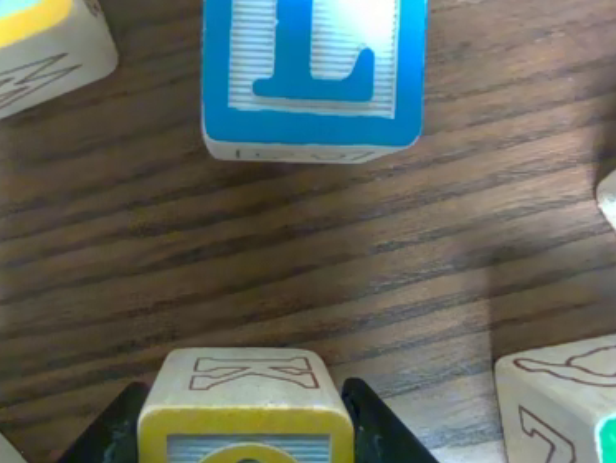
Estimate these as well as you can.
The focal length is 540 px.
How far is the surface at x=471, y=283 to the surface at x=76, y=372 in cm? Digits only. 7.8
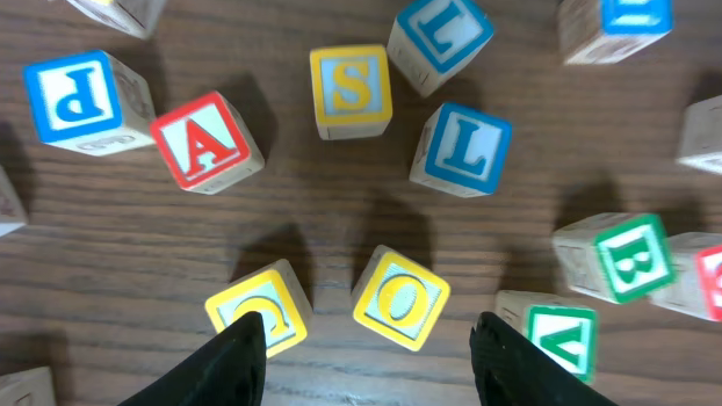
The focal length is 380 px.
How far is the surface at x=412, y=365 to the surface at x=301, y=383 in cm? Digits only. 5.1
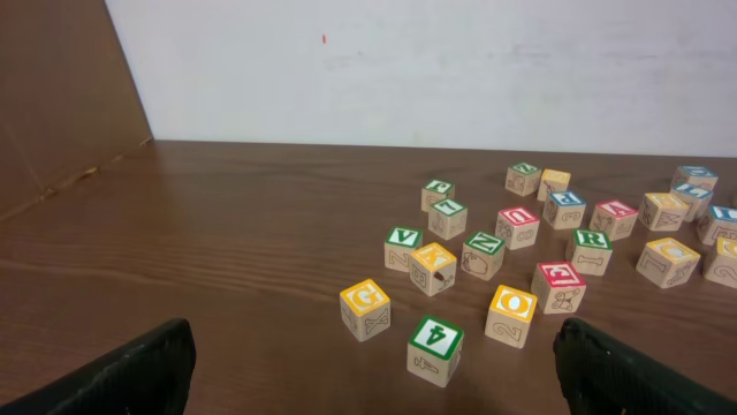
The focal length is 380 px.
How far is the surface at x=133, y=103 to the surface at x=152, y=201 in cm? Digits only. 26.4
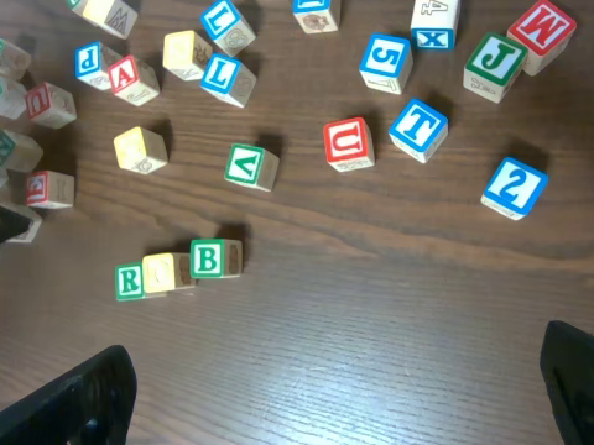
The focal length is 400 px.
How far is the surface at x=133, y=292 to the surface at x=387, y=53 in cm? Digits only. 27.8
